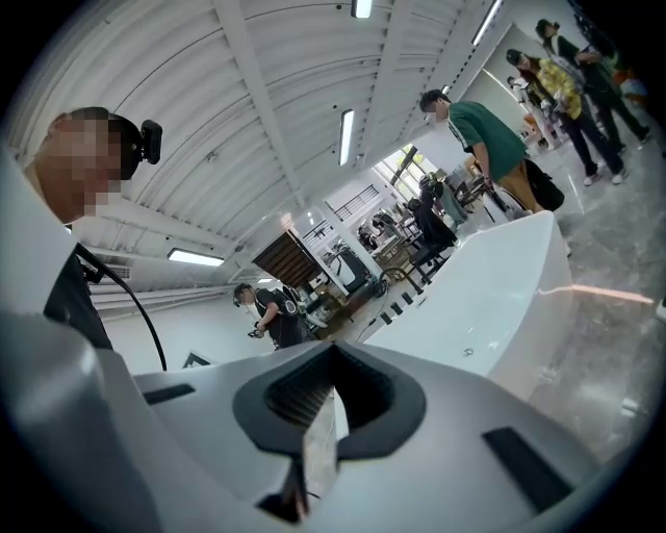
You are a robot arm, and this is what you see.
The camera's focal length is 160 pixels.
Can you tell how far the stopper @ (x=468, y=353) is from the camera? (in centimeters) That's 71.6 centimeters.
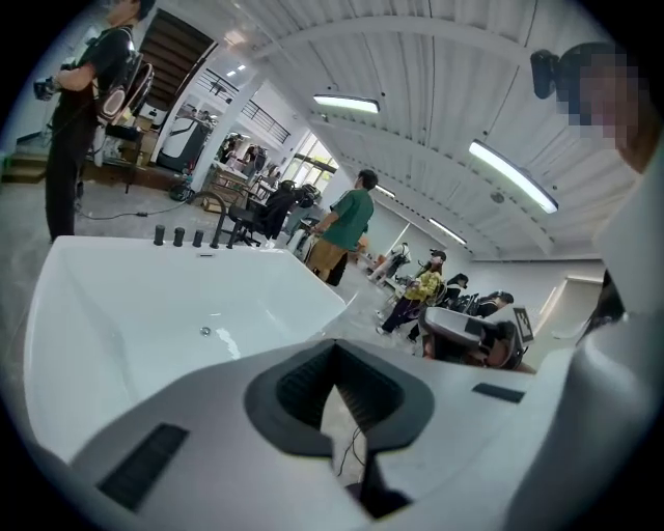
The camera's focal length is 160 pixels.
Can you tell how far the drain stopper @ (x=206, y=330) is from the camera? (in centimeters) That's 75.3 centimeters.
